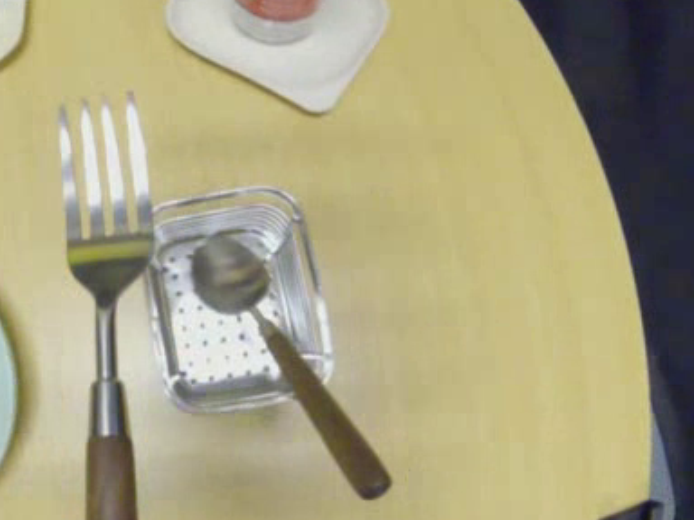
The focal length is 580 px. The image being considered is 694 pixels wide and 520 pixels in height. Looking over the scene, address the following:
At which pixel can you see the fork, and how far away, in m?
(105, 259), 0.141 m

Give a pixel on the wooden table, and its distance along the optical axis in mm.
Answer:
(499, 259), 373 mm

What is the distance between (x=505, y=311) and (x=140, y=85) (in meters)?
0.286

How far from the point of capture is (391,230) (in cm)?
36.1

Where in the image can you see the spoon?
(282, 358)

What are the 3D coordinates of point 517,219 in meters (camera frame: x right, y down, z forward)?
(0.118, -0.033, 0.381)

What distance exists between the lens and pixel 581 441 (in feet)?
1.197

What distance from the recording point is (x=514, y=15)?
0.421 m

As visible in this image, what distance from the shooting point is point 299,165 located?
1.175 ft

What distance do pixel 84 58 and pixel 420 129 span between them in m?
0.230

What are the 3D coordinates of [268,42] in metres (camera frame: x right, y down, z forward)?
(-0.041, -0.168, 0.366)

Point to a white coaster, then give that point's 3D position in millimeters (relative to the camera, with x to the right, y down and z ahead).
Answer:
[318, 73], at (-10, -141, 371)

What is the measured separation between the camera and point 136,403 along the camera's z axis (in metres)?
0.310

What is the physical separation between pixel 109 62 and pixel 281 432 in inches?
11.63

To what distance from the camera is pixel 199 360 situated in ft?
1.038

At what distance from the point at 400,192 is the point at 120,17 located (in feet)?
0.775

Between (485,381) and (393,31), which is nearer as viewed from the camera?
(485,381)

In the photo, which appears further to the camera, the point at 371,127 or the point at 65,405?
the point at 371,127

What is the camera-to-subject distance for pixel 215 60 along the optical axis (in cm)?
35.5

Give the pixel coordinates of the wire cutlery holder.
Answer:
(205, 354)

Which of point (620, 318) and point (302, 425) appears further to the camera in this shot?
point (620, 318)

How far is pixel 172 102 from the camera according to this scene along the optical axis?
352 mm
